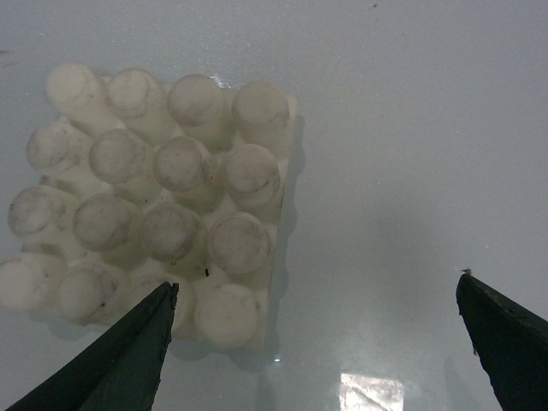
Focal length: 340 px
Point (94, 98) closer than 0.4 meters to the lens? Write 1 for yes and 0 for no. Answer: 1
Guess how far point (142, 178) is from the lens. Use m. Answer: 0.167
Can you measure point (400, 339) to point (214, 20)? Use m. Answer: 0.215
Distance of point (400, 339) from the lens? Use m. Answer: 0.173
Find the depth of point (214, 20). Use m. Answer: 0.213
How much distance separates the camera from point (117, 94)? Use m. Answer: 0.165
